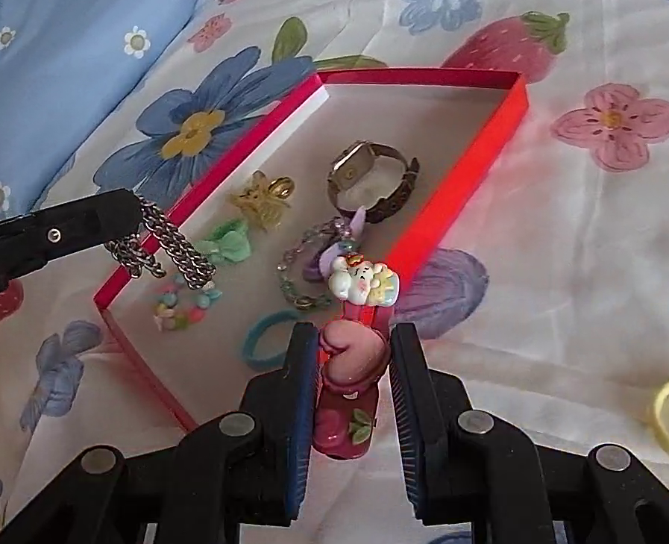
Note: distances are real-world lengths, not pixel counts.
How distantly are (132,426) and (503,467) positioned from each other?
22.4 centimetres

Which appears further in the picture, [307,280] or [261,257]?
[261,257]

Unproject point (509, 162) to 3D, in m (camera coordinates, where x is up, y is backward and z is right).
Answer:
(0.065, -0.258, 0.106)

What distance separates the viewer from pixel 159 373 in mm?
278

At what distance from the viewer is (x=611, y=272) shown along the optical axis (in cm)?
18.7

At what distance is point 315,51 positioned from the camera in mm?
460

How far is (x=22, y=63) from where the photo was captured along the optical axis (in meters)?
0.572

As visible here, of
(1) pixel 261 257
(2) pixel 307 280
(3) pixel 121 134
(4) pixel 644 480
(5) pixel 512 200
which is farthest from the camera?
(3) pixel 121 134

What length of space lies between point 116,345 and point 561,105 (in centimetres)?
34.9

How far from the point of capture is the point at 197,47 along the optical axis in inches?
23.38

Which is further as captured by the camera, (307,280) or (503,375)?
(307,280)

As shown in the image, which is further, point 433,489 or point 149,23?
point 149,23

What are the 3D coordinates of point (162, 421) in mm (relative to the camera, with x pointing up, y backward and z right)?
(-84, -233, -95)

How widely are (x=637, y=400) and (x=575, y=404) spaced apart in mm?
26

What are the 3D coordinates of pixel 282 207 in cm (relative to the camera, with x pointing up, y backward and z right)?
(4.6, -32.5, -3.7)

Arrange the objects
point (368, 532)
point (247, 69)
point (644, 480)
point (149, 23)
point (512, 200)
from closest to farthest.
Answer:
1. point (644, 480)
2. point (368, 532)
3. point (512, 200)
4. point (247, 69)
5. point (149, 23)

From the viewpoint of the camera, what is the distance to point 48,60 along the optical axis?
55.9cm

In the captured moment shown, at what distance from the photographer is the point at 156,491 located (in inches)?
2.66

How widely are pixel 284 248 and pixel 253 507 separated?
0.796 ft

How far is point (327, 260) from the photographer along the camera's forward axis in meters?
0.244

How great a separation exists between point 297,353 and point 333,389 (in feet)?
0.053

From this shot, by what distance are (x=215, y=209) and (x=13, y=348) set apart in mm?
271

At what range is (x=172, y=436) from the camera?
223 millimetres
